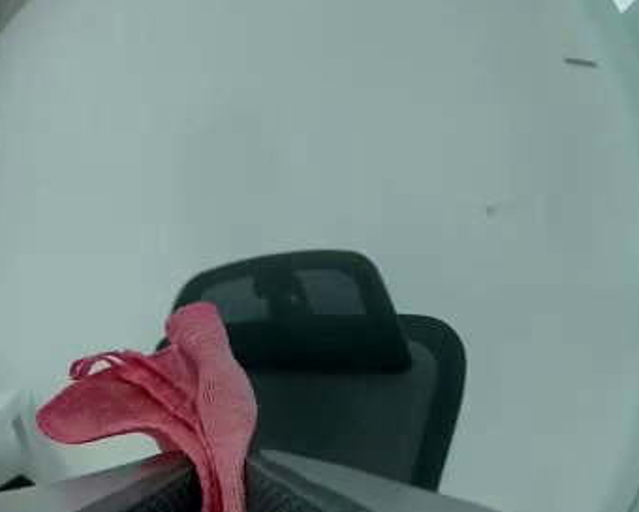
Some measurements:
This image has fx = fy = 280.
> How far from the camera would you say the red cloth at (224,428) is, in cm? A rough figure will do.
approx. 8 cm
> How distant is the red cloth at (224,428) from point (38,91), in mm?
approx. 1292 mm
